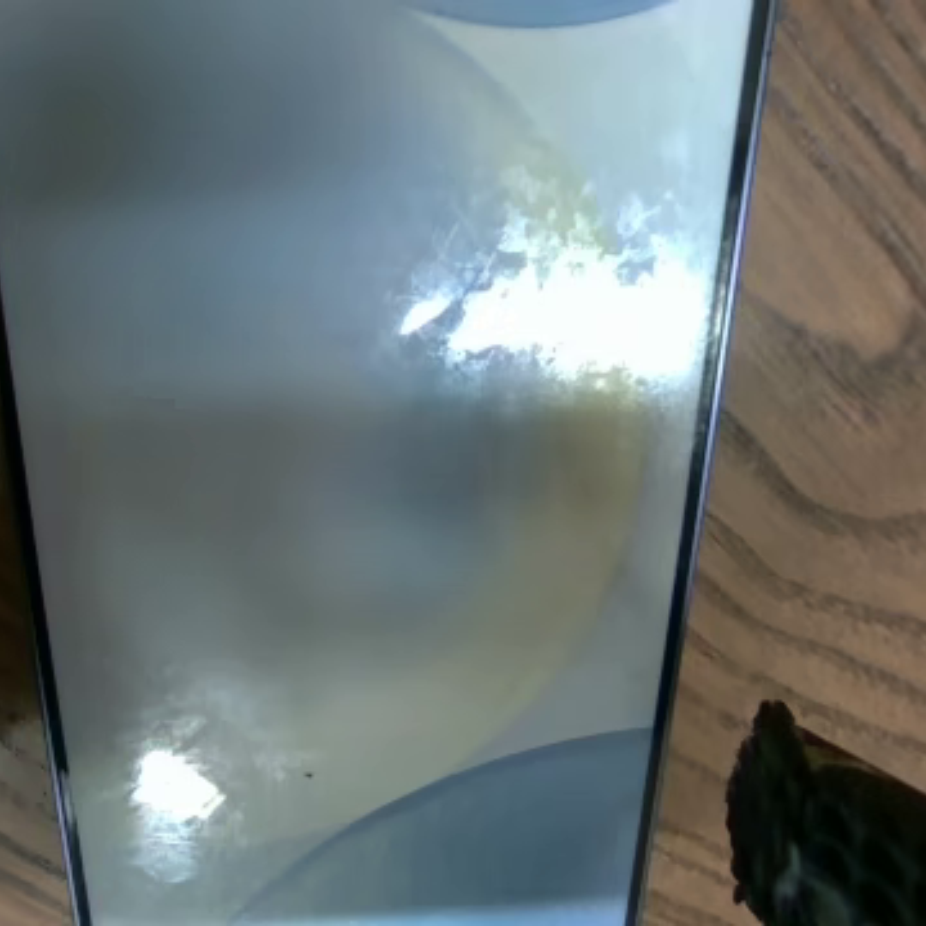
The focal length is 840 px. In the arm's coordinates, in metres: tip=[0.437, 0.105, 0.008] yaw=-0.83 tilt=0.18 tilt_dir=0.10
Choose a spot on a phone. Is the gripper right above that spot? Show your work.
Phone: pixel (358, 217)
Spot straight below the gripper: (339, 731)
Gap right in the picture ≈ 0.002 m
Gap up in the picture ≈ 0.060 m
Picture right, in the arm's axes = (cos(yaw), sin(yaw)) = (cos(-0.83), sin(-0.83)) = (0.675, -0.738)
Picture up, in the arm's axes = (-sin(yaw), cos(yaw)) = (0.738, 0.675)
Move = gap right × picture right + gap up × picture up = 0.002 × (0.675, -0.738) + 0.060 × (0.738, 0.675) = (0.046, 0.039) m
Target = tip + move = (0.437, 0.105) + (0.046, 0.039) = (0.483, 0.144) m
Distance to move = √(0.046² + 0.039²) = 0.060 m
Lined up (within 0.02 m)? 0.060 ≥ 0.02, so no
